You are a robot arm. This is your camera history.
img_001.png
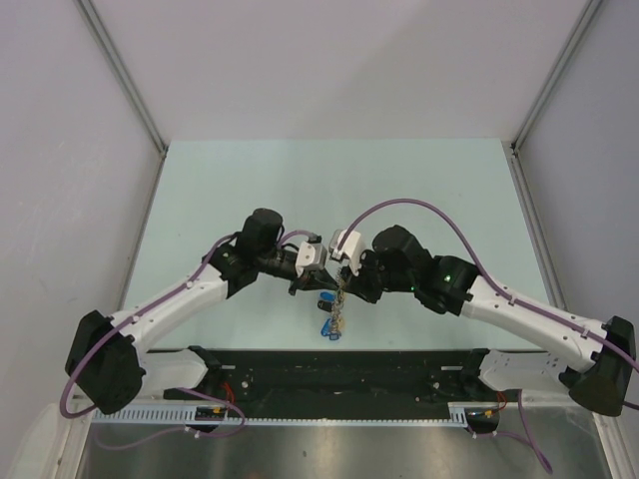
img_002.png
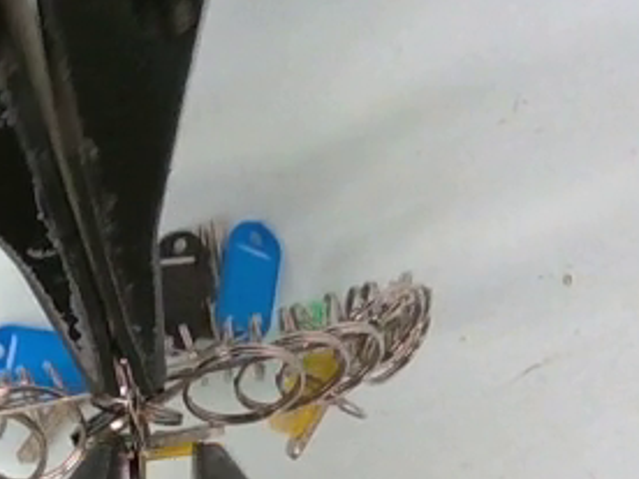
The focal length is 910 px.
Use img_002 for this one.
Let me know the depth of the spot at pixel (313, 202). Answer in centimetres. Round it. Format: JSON {"estimate_cm": 36}
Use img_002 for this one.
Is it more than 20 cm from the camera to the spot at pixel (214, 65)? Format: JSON {"estimate": true}
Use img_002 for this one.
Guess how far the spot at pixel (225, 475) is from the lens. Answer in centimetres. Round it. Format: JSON {"estimate_cm": 12}
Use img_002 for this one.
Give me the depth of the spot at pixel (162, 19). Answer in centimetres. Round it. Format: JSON {"estimate_cm": 9}
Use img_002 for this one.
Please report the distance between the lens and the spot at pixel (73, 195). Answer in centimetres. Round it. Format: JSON {"estimate_cm": 11}
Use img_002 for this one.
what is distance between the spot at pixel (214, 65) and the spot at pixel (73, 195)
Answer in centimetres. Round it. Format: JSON {"estimate_cm": 25}
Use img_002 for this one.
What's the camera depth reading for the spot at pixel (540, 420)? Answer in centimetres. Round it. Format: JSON {"estimate_cm": 35}
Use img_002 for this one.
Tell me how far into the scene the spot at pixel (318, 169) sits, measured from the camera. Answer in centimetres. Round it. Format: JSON {"estimate_cm": 36}
